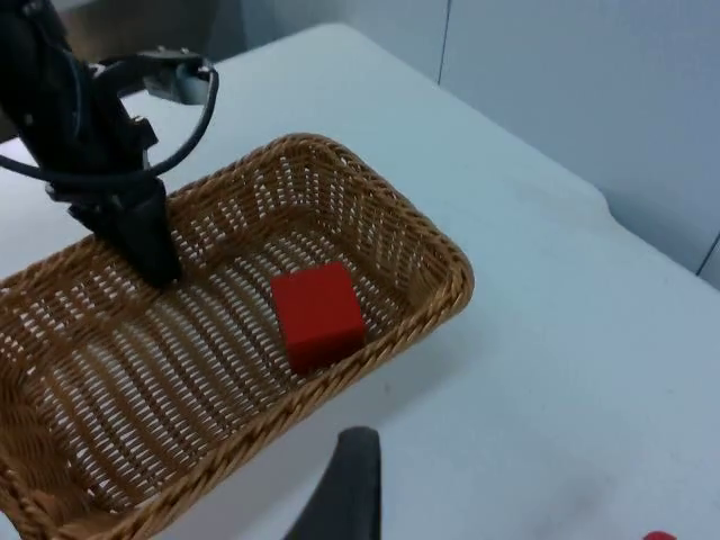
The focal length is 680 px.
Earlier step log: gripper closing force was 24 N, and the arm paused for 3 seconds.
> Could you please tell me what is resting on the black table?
The table is actually white; a woven basket rests on it.
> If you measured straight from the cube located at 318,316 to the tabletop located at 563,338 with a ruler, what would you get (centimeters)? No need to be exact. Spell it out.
twenty-six centimetres
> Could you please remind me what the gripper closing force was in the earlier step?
The gripper closing force was 24 N.
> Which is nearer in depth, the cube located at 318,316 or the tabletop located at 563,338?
the cube
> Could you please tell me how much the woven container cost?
I'm sorry, but I can't tell its price from a photo.
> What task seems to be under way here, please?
Possibly moving objects into or out of a container.
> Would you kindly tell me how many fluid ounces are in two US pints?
32 US fluid ounces.
